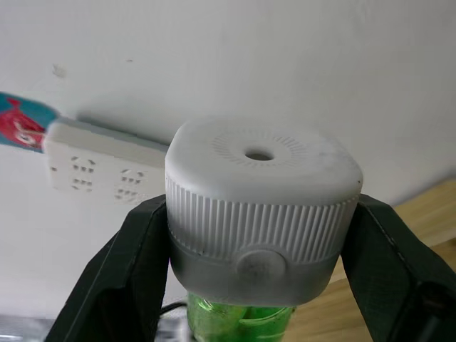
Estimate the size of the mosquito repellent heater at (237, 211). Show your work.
True size ≈ 5.1 cm
Edge pixels: (166, 202), (348, 226)
Size in pixels = sqrt((348 - 166)^2 + (226 - 202)^2) = 184 px
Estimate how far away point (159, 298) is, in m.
0.079
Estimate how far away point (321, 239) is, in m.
0.073
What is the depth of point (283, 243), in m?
0.072
